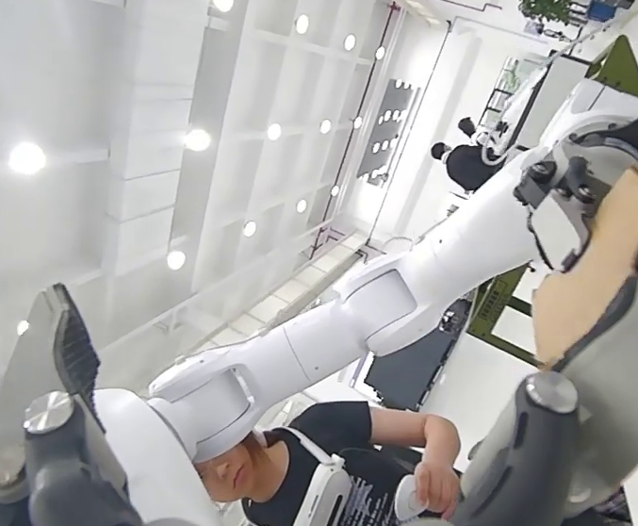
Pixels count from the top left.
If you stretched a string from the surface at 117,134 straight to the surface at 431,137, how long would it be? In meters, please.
approximately 4.68 m
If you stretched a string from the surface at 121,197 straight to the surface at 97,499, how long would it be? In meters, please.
approximately 4.71 m
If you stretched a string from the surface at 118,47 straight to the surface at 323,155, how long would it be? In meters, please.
approximately 3.56 m
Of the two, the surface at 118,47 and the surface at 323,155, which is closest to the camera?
the surface at 118,47
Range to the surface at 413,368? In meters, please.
approximately 5.05 m
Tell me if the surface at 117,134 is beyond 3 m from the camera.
yes
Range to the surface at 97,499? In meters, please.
approximately 0.06 m
